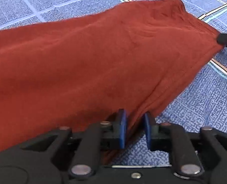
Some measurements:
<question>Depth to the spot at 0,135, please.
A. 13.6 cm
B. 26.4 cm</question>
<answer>A</answer>
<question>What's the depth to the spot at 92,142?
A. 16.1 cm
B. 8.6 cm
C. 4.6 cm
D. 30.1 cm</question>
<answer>B</answer>
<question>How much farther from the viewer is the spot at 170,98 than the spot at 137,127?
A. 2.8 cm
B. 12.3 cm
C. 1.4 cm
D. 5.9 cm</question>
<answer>A</answer>
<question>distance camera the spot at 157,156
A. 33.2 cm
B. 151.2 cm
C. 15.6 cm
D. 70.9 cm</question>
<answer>C</answer>
